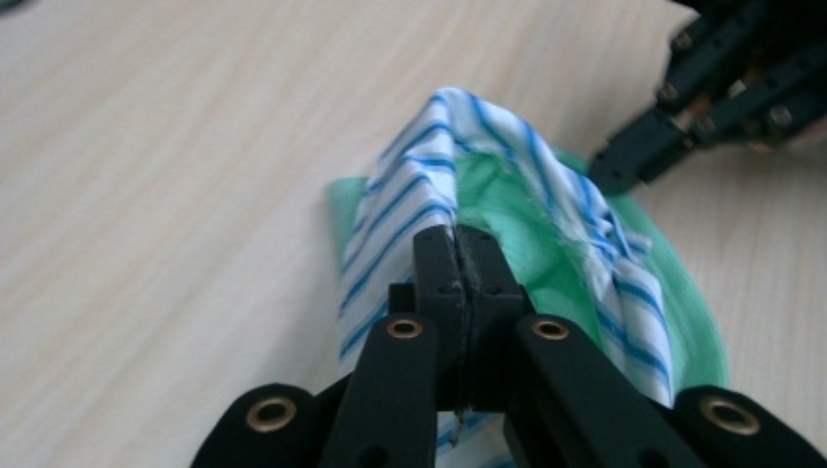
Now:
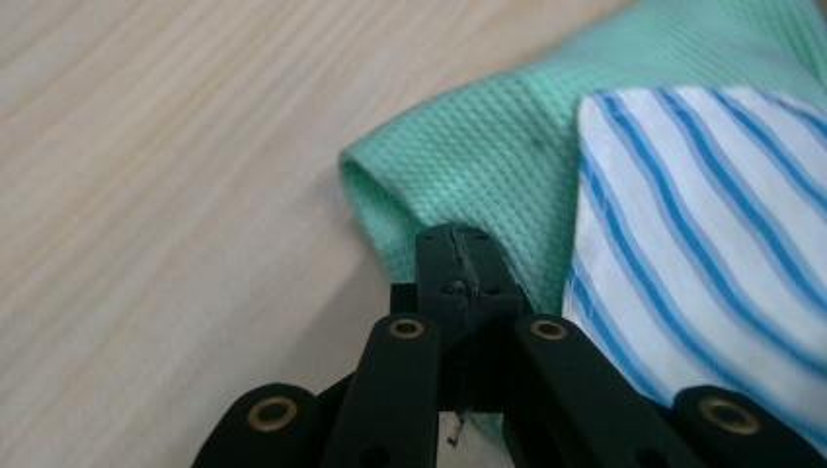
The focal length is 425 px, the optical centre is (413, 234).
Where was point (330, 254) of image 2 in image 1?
[240, 370]
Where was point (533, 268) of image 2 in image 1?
hidden
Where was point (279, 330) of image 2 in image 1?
[204, 425]
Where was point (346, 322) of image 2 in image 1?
hidden
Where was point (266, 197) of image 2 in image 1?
[199, 335]
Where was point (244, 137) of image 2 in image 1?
[186, 295]
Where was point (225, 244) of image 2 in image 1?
[170, 369]
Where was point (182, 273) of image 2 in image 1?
[140, 392]
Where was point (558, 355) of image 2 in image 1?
on the gripper
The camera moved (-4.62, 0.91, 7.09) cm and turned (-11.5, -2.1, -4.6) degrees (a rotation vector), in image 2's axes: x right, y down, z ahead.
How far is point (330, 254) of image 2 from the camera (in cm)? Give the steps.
Same point in image 1: (240, 370)
Lens distortion: small
Without the rotation = (240, 370) rotated by (11.5, 2.1, 4.6) degrees = (258, 267)
Shift in x = 258 - 330 = -72 px
Pixels from centre = 258 - 413 = -155 px
Depth = (focal length × move right - pixels from centre × move ahead) / shift = (425 × (-4.62) - (-155) × 7.09) / (-72) = (-1963.5 - (-1098.95)) / (-72) = -864.55 / (-72) = 12.0 cm
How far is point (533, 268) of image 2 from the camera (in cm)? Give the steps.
Same point in image 1: hidden, so can't triangulate
Depth by eye ≈ 9.2 cm
